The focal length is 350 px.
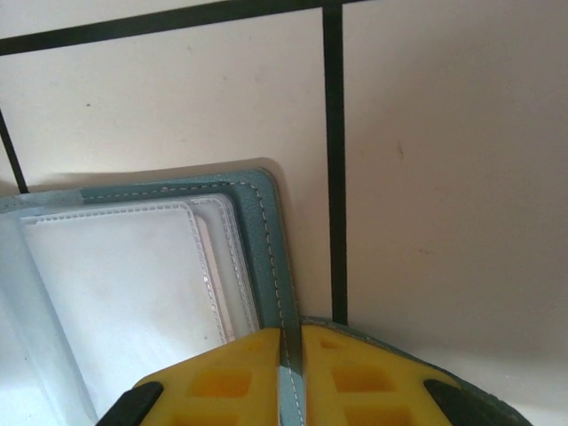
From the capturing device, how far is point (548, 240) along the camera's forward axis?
69 mm

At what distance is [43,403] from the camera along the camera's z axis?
13.8 centimetres

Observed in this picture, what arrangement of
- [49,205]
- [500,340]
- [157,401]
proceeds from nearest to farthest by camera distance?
[157,401]
[500,340]
[49,205]

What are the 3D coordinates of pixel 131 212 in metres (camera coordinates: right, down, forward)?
(-0.041, -0.001, 0.095)

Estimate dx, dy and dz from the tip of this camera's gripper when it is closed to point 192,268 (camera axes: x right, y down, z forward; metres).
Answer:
(-0.027, -0.020, 0.003)

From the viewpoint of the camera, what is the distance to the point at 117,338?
0.113 meters

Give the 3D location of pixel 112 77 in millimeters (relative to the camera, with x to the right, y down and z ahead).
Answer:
(-42, -34, 86)

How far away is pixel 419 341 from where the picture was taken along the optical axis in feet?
0.280

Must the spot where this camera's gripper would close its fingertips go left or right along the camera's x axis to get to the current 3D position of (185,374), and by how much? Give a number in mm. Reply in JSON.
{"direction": "left", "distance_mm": 21}

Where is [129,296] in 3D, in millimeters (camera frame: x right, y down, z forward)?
(-47, 24, 105)

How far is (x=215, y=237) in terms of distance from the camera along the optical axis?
9.0cm

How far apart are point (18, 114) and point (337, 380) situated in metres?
0.111

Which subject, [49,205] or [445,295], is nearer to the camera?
[445,295]

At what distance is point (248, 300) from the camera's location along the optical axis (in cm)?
9.4

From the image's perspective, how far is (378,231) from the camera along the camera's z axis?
0.079 metres

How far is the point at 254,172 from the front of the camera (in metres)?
0.082

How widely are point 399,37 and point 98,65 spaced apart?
7.1cm

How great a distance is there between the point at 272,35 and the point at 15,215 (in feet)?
0.314

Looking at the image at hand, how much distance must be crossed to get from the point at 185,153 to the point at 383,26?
53 millimetres

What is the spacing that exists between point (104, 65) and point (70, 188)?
3.9 centimetres

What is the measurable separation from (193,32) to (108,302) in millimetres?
82

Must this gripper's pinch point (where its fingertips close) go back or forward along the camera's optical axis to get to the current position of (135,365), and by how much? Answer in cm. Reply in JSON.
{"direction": "forward", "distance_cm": 2.2}

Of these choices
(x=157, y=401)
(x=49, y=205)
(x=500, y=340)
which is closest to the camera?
(x=157, y=401)

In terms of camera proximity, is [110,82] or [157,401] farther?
[110,82]

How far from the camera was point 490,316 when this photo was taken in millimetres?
78

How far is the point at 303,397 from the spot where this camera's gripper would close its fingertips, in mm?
18
